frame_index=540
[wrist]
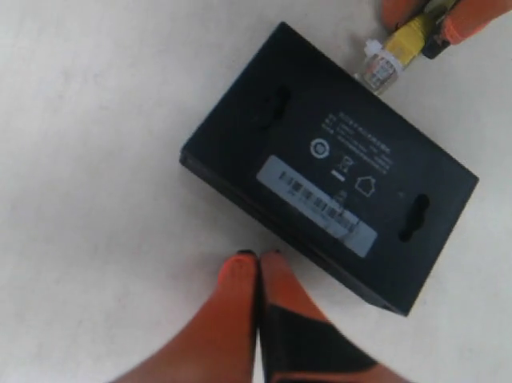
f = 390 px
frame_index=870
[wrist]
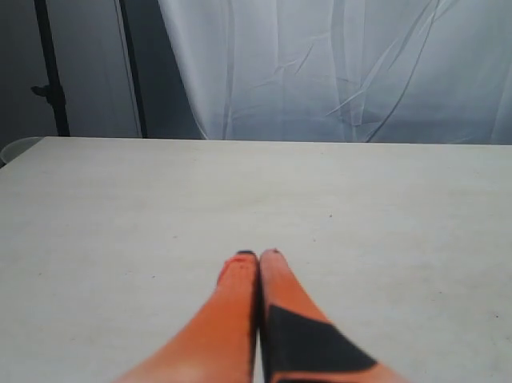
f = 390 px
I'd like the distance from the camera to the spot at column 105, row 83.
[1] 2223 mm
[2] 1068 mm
2
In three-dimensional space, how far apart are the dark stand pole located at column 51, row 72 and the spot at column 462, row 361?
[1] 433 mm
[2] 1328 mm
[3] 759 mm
3
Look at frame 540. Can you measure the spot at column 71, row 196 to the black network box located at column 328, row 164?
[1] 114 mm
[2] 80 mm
2
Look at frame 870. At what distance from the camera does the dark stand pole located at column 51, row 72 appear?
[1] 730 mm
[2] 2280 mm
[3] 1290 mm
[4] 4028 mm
1
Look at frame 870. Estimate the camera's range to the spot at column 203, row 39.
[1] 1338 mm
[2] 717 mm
2
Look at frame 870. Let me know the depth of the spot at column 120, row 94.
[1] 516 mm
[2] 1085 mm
2
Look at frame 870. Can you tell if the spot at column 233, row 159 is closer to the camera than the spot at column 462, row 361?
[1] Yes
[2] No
2
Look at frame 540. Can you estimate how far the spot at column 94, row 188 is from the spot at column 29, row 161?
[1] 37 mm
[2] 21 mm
2
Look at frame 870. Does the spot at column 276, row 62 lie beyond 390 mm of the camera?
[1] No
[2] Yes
2
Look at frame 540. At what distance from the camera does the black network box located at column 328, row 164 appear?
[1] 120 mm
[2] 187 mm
1
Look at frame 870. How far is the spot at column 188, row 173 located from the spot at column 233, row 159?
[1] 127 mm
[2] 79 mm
2
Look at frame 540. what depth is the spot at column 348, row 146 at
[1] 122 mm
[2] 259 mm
1
